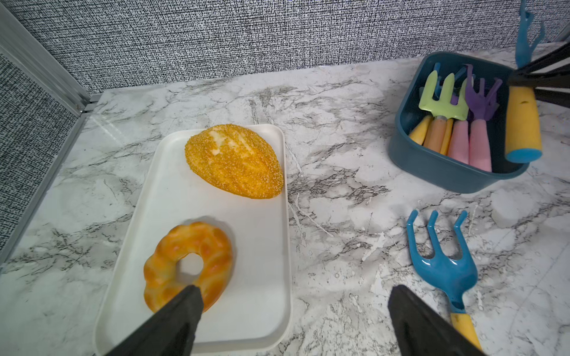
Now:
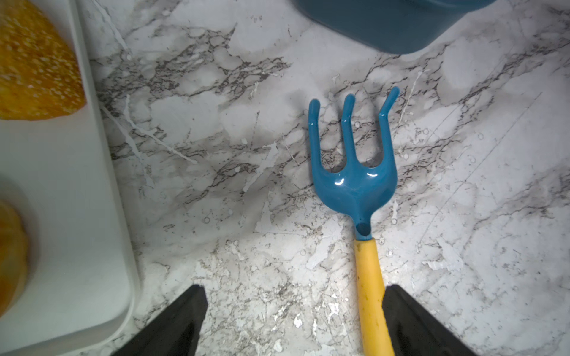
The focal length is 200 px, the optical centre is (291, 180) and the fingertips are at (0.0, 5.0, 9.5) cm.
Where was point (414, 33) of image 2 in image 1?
[470, 184]
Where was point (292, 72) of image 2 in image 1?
[392, 194]
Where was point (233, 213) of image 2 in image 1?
[355, 274]
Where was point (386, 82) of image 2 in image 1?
[454, 207]
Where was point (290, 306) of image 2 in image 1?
out of view
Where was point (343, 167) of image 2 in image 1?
[433, 256]
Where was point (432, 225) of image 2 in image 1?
[516, 319]
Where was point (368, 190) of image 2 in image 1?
[455, 276]
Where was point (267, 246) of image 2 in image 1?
[379, 306]
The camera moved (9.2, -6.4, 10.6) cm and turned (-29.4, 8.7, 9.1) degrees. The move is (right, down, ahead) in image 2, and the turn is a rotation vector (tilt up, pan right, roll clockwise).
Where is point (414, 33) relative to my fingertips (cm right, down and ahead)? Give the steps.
Match in image 1: (470, 184)
Lens distortion: small
Corrected for the turn = (470, 184) rotated by (29.4, -8.7, -9.1) degrees = (435, 50)
Parallax in x = 435 − 414 = 21 px
Pixels from centre = 435 − 291 = 144 px
Depth = (focal length × move right − pixels from centre × move ahead) / parallax = (200 × 9.2 − 144 × 10.6) / 21 = (1840 − 1526.4) / 21 = 313.6 / 21 = 14.9 cm
Right of the camera ≈ 9.3 cm
Down from the camera ≈ -10.4 cm
From the fingertips = (right, down, depth) − fingertips = (9.3, -10.4, 14.9) − (0.0, 5.0, 9.5) = (9.3, -15.4, 5.4) cm
Between the fingers? no
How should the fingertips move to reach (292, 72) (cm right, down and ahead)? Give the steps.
Match in image 1: (392, 194)
Lens distortion: small
Corrected for the turn = (392, 194) rotated by (29.4, -8.7, -9.1) degrees = (358, 72)
Parallax in x = 358 − 292 = 66 px
Pixels from centre = 358 − 291 = 67 px
Depth = (focal length × move right − pixels from centre × move ahead) / parallax = (200 × 9.2 − 67 × 10.6) / 66 = (1840 − 710.2) / 66 = 1129.8 / 66 = 17.1 cm
Right of the camera ≈ 0.1 cm
Down from the camera ≈ -8.7 cm
From the fingertips = (right, down, depth) − fingertips = (0.1, -8.7, 17.1) − (0.0, 5.0, 9.5) = (0.1, -13.7, 7.6) cm
Between the fingers? no
